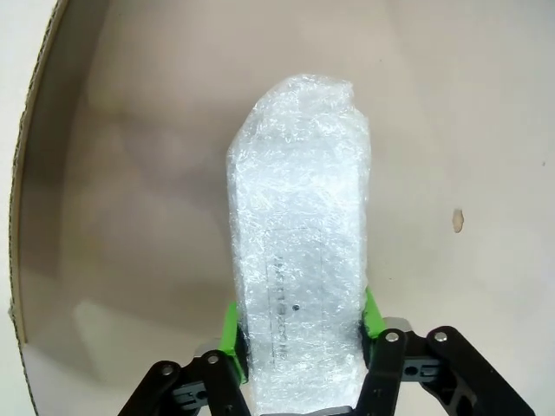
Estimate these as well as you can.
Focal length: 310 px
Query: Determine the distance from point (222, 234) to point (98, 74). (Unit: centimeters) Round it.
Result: 14
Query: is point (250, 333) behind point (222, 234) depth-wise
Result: No.
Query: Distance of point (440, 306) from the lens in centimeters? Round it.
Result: 20
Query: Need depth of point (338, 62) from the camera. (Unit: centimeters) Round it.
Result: 17
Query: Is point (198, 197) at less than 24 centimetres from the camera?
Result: Yes.
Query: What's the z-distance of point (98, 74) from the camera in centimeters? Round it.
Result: 18
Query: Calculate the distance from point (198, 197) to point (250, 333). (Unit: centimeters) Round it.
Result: 10
